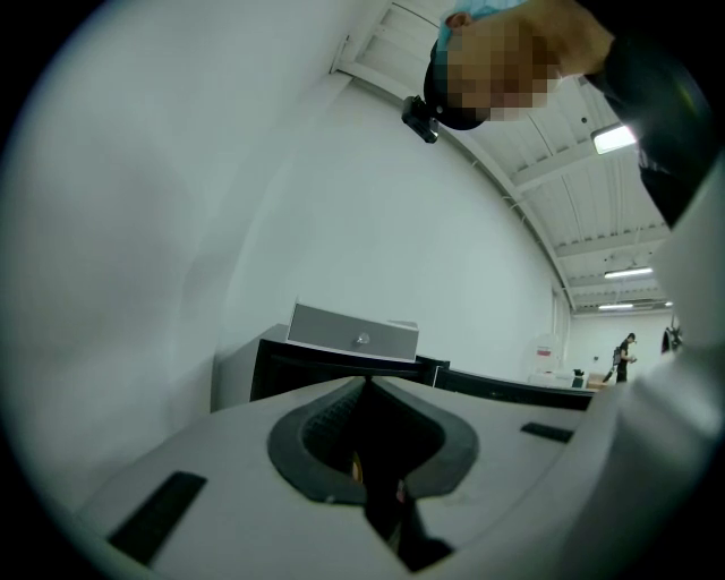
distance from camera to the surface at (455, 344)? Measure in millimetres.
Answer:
about 884 mm
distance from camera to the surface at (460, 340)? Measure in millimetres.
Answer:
about 903 mm
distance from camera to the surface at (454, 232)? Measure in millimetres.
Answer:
about 984 mm
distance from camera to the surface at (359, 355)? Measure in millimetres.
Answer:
about 279 mm
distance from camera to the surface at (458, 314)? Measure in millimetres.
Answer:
about 911 mm
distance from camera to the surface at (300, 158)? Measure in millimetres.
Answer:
about 622 mm
